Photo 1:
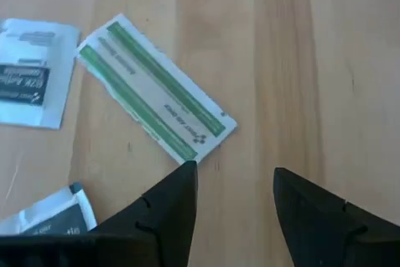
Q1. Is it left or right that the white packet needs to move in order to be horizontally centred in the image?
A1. right

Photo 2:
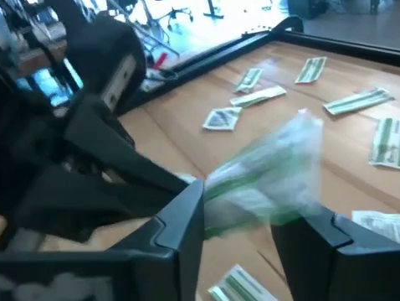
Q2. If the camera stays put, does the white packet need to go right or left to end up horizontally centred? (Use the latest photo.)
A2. left

